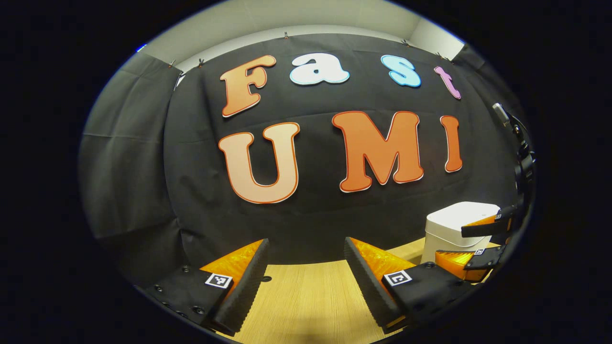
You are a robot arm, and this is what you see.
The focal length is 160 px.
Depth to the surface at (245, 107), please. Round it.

Approx. 0.53 m.

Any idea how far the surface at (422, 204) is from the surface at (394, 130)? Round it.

Approx. 0.35 m.

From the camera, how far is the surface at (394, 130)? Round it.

Approx. 0.48 m.

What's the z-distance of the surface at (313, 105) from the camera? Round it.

Approx. 0.50 m.

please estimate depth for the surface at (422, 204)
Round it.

Approx. 0.47 m.

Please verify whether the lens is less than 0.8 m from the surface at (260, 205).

Yes.

